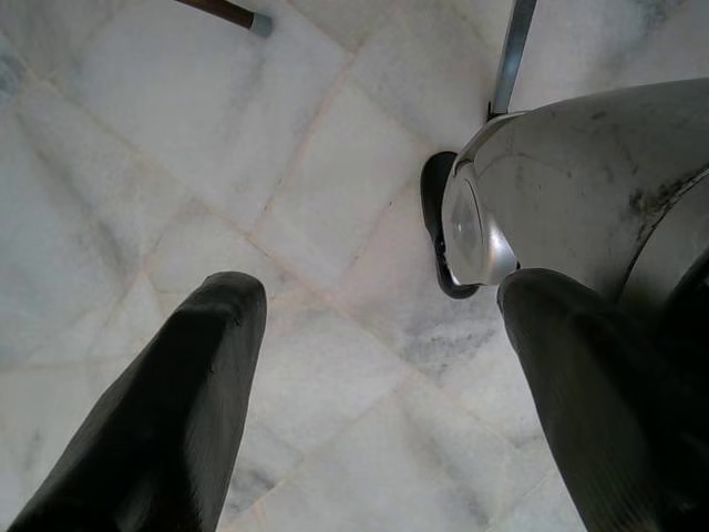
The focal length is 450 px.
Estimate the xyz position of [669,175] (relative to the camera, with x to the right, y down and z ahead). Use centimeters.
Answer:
(6.8, -2.0, 9.7)

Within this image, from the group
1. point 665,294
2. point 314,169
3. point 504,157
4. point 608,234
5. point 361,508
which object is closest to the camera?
point 665,294

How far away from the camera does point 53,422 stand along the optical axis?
29.45 inches

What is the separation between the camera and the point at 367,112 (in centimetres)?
59.1

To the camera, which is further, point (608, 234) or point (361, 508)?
point (361, 508)

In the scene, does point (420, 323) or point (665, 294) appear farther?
point (420, 323)

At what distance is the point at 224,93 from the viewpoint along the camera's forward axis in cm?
60.9

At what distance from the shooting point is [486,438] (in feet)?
2.144

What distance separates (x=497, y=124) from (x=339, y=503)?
2.149ft

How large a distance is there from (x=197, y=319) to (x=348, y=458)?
2.214 ft

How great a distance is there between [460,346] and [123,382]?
23.83 inches

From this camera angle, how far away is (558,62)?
55.4 cm

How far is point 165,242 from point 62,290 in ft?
0.653

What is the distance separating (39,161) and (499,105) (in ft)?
2.162

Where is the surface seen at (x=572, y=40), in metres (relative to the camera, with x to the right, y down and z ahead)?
(0.264, -0.278, 0.549)

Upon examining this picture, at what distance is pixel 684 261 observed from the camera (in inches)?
3.48

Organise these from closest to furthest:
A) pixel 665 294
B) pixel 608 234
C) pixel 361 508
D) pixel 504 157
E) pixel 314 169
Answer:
pixel 665 294 → pixel 608 234 → pixel 504 157 → pixel 314 169 → pixel 361 508

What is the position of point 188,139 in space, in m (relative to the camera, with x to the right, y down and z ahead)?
(-0.238, -0.178, 0.627)

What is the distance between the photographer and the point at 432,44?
568 mm

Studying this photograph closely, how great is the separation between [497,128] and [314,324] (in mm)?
470

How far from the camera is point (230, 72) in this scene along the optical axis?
1.977 ft

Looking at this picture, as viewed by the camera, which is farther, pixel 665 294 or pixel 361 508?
pixel 361 508

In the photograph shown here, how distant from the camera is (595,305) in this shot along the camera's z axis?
7.7cm
